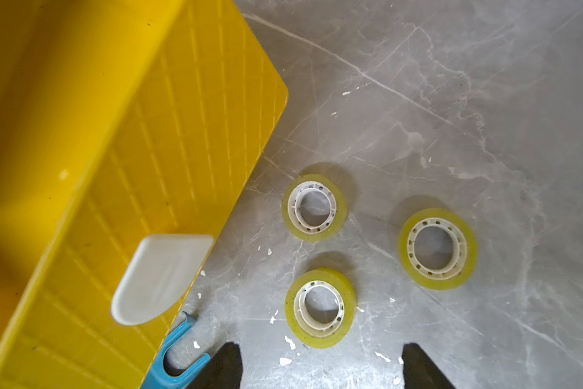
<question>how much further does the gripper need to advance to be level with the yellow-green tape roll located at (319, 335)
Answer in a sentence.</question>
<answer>Looking down the gripper's axis, the fingertips are behind the yellow-green tape roll located at (319, 335) by 2.3 in.</answer>
